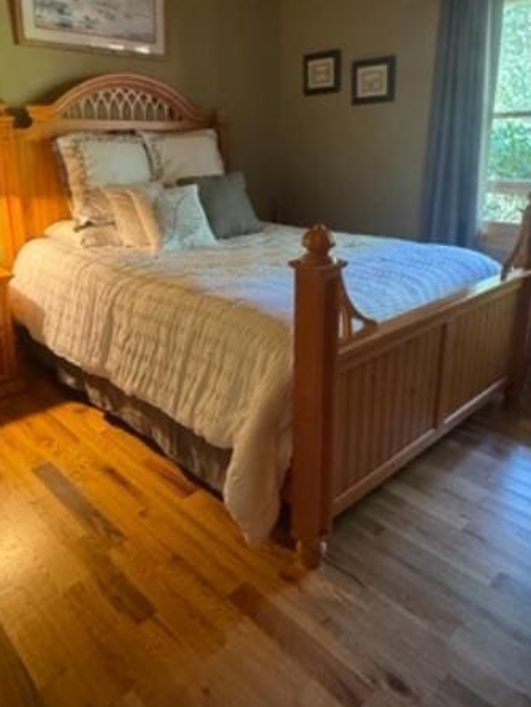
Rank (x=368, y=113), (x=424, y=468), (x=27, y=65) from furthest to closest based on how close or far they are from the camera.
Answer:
1. (x=368, y=113)
2. (x=27, y=65)
3. (x=424, y=468)

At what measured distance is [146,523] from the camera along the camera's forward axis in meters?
1.95

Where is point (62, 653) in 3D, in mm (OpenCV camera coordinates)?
(-530, 762, 1501)

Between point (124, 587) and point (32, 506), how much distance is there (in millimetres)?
551

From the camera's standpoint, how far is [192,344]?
1.84 metres

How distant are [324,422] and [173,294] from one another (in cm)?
74

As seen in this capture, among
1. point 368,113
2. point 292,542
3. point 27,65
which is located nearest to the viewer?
point 292,542

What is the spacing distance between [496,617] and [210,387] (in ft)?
3.42

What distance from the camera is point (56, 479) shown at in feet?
7.09

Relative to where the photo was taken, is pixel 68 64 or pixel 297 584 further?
pixel 68 64

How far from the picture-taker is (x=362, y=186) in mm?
3698

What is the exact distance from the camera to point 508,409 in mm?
2768

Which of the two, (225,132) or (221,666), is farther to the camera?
(225,132)

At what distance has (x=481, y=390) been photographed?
2.55 m

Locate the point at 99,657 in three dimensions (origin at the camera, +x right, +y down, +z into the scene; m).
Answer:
(-0.43, 0.77, 1.50)

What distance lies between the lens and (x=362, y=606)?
1.66 m

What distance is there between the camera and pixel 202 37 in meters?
3.42

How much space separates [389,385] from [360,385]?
0.19m

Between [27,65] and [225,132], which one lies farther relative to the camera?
[225,132]

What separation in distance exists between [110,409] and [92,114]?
5.64 feet

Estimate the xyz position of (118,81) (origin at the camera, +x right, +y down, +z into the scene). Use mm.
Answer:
(-872, -1611, 2995)

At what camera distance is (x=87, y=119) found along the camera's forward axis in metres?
2.95

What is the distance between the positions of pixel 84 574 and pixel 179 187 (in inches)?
71.2
